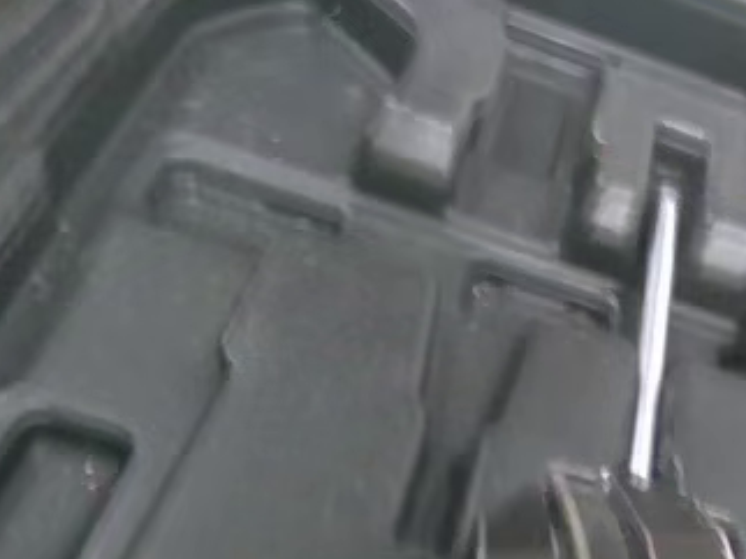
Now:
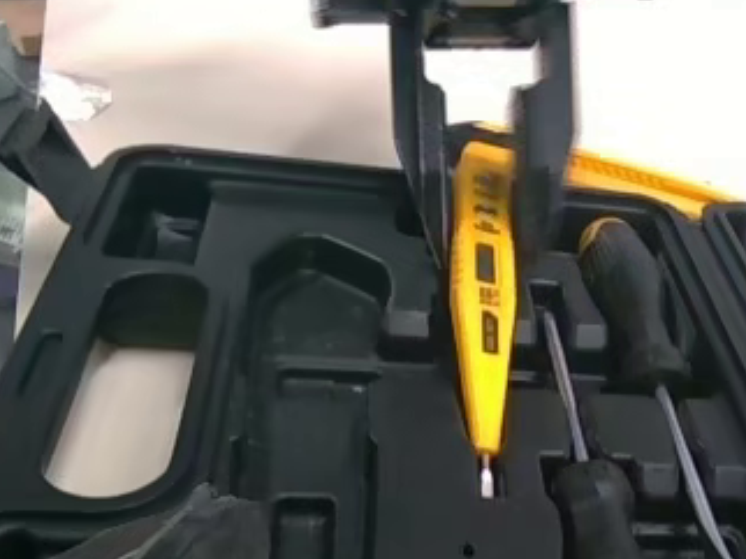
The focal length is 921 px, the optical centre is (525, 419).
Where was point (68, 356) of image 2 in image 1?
out of view
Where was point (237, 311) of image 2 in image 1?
[101, 30]
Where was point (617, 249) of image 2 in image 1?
out of view
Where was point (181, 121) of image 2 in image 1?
out of view
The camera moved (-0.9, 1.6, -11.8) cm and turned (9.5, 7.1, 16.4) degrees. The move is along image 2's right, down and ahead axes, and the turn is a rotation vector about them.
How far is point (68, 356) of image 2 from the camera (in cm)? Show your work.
In image 1: out of view, so can't triangulate
Depth by eye ≈ 21.5 cm
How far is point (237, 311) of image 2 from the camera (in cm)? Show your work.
In image 1: (101, 30)
Lens distortion: small
With the camera's turn undone = (101, 30) rotated by (-9.5, -7.1, -16.4) degrees = (-98, 329)
Disparity in x = -98 - 237 = -335 px
Pixels from centre = -98 - 525 = -623 px
Depth = (focal length * move right - pixels from centre * move ahead) / disparity = (921 * (-0.9) - (-623) * (-11.8)) / (-335) = (-828.9 - 7351.4) / (-335) = -8180.3 / (-335) = 24.4 cm
